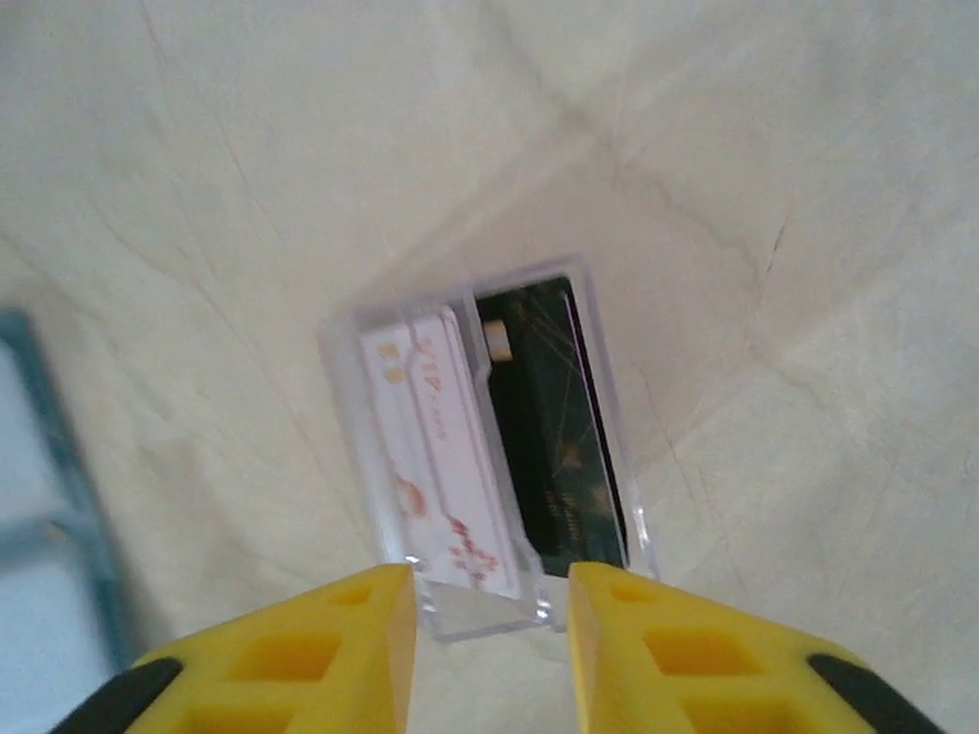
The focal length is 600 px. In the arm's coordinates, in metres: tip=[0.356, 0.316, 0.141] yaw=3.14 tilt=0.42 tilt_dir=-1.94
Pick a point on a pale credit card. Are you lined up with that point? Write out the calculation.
Pale credit card: at (426, 412)
Where the gripper would land: (441, 463)
Error right in the image ~ -0.005 m
Error up in the image ~ 0.016 m
Image right, in the arm's axes = (cos(yaw), sin(yaw)) = (cos(3.14), sin(3.14)) = (-1.000, 0.002)
Image up, in the arm's axes = (-sin(yaw), cos(yaw)) = (-0.002, -1.000)
Move = error right * image right + error up * image up = -0.005 * (-1.000, 0.002) + 0.016 * (-0.002, -1.000) = (0.005, -0.016) m
Target = tip + move = (0.356, 0.316) + (0.005, -0.016) = (0.361, 0.300) m
Distance to move = sqrt(0.005**2 + (-0.016)**2) = 0.017 m
Lined up (within 0.02 m)? 0.017 < 0.02, so yes
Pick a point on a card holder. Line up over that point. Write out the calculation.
Card holder: at (474, 389)
Where the gripper would land: (441, 463)
Error right in the image ~ 0.009 m
Error up in the image ~ 0.024 m
Image right, in the arm's axes = (cos(yaw), sin(yaw)) = (cos(3.14), sin(3.14)) = (-1.000, 0.002)
Image up, in the arm's axes = (-sin(yaw), cos(yaw)) = (-0.002, -1.000)
Move = error right * image right + error up * image up = 0.009 * (-1.000, 0.002) + 0.024 * (-0.002, -1.000) = (-0.009, -0.024) m
Target = tip + move = (0.356, 0.316) + (-0.009, -0.024) = (0.347, 0.292) m
Distance to move = sqrt((-0.009)**2 + (-0.024)**2) = 0.026 m
Lined up before the move (within 0.02 m)? 0.026 >= 0.02, so no
